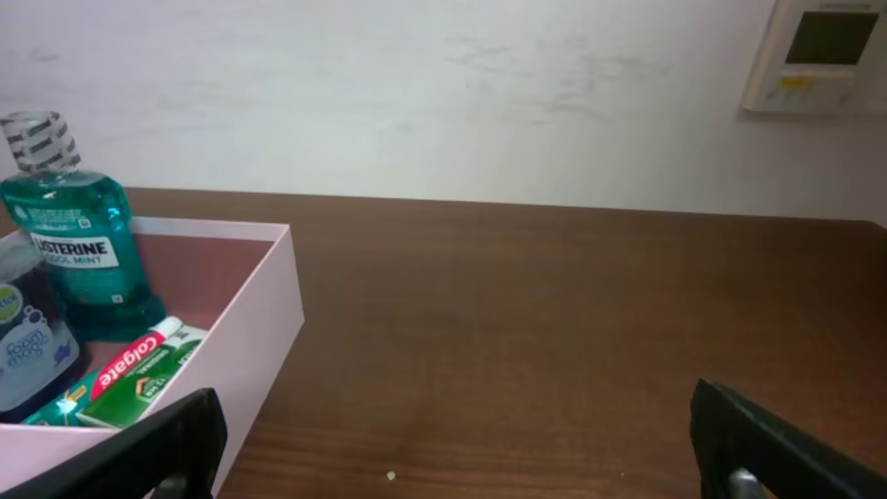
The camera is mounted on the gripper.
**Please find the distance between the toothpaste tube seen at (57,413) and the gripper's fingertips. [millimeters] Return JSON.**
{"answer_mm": 295}

